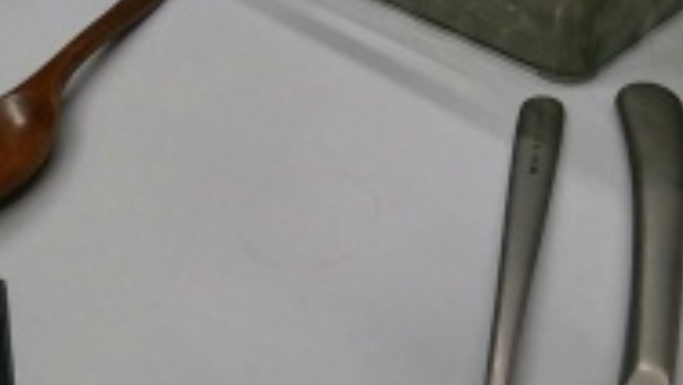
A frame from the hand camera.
Question: Check: the fork at (503, 361) nearer than 30 cm to camera? Write 1 for yes and 0 for no.
Answer: 1

Question: Depth comparison between point (590, 70) and point (328, 317): which is farther?
Answer: Point (590, 70) is deeper.

Question: From this vantage point, how far off is point (524, 5)? Answer in centimetres.
Answer: Around 24.5 cm.

Question: What's the z-distance of the spoon at (1, 132) from the camera? Answer in centimetres.
Answer: I'd say 24.8 cm.

Question: Point (550, 45) is how far from the camera? Answer in centimetres.
Answer: Close to 24.5 cm.

Question: If I'm looking through this camera, how far away is point (205, 219)? Answer in centimetres.
Answer: Roughly 22.3 cm.

